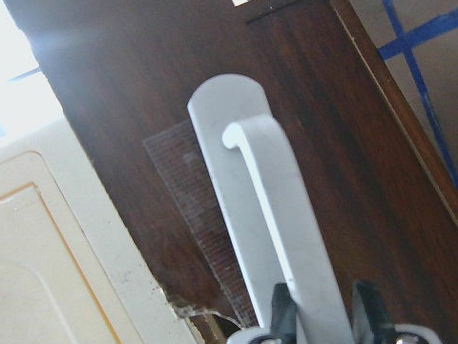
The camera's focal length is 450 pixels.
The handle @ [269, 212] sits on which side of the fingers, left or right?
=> Left.
